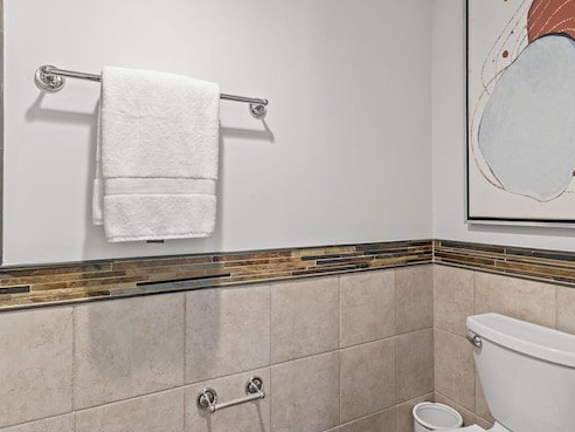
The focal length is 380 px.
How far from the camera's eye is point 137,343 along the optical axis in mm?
1120

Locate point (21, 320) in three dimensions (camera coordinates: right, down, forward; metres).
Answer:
(-0.69, 0.27, 0.98)

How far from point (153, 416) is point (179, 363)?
0.16 meters

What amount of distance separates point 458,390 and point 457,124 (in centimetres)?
113

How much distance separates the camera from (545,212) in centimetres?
130

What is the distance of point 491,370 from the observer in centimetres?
127

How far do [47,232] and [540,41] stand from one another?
1.67 meters

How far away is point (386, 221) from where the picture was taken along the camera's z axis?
1.61m

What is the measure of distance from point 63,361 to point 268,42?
3.85 feet

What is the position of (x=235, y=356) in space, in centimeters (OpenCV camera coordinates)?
(-17, 47, 126)

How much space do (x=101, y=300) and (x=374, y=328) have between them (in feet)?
3.37

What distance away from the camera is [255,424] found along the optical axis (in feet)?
4.27

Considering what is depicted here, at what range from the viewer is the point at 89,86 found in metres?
1.06

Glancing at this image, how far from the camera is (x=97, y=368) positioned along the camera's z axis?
1.07 m

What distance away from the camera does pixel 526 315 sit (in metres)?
1.37

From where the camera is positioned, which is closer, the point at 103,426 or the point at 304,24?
the point at 103,426

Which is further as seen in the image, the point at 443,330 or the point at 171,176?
the point at 443,330

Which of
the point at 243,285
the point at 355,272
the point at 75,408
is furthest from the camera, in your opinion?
the point at 355,272

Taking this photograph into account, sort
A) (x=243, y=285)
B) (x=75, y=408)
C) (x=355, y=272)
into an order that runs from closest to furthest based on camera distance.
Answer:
1. (x=75, y=408)
2. (x=243, y=285)
3. (x=355, y=272)

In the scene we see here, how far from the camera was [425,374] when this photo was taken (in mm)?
1695

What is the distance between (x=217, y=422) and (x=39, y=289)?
68 centimetres

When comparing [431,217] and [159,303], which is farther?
[431,217]

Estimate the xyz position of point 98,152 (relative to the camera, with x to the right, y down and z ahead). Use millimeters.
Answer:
(-498, -167, 1001)
